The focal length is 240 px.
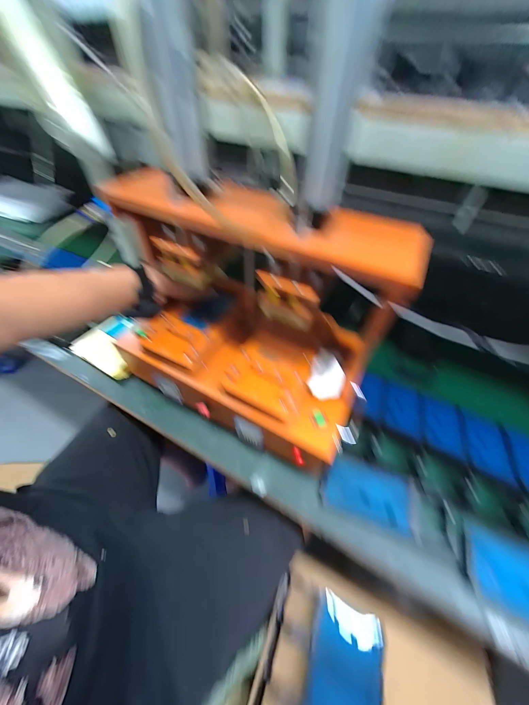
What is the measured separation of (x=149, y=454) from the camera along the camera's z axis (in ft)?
1.770

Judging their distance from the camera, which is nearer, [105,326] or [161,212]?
[161,212]

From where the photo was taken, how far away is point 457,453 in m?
0.460

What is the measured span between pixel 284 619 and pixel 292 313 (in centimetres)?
63.7

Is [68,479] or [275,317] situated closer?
[275,317]

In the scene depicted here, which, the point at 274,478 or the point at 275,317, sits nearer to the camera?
the point at 275,317

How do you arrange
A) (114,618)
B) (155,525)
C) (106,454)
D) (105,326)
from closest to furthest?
(114,618)
(155,525)
(106,454)
(105,326)

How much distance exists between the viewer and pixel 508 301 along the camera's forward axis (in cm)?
104.2

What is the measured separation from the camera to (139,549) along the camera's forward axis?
1.253ft

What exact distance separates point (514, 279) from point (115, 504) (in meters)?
1.533

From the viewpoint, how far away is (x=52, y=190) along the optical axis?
3.515 feet

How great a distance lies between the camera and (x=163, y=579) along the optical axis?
1.175 ft

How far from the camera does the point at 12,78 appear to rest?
415 millimetres

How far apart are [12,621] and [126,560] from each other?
0.167 m

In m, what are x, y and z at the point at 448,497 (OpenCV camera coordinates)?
(0.314, 0.247, 0.412)

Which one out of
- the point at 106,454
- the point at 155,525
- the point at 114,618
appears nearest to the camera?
the point at 114,618

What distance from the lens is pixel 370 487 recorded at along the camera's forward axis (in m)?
0.409

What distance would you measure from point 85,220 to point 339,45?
15.77 inches

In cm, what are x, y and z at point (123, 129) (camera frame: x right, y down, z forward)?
(-28.8, -45.7, 49.6)

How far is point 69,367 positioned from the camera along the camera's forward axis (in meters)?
0.579

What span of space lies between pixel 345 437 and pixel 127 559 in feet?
1.283

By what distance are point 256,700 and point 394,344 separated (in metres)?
0.764

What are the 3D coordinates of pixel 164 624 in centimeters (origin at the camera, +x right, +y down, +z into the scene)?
(-13.3, 36.1, 32.2)
